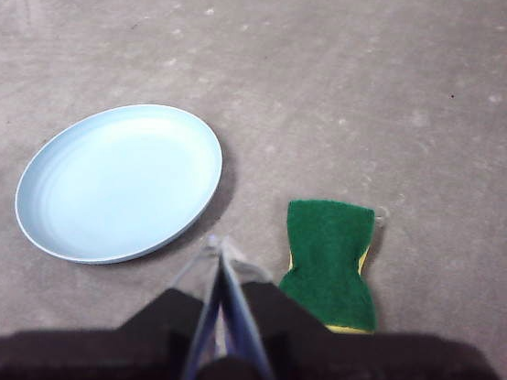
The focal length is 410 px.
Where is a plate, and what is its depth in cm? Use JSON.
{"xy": [125, 179], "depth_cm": 42.1}
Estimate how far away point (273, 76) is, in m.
0.515
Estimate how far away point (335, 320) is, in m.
0.272
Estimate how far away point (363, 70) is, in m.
0.498
